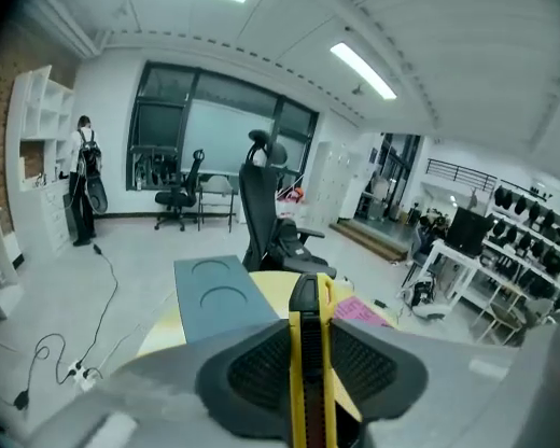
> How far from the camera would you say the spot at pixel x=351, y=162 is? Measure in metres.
3.30 meters
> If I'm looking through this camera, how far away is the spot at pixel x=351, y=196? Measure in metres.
3.70 meters
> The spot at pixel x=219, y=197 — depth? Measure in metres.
2.73 meters
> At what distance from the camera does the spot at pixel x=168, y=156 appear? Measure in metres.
2.50 meters
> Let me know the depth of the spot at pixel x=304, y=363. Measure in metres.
0.08 meters
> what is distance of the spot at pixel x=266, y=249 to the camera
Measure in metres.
0.94 meters
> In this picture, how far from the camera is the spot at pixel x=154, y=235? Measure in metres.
1.92 meters
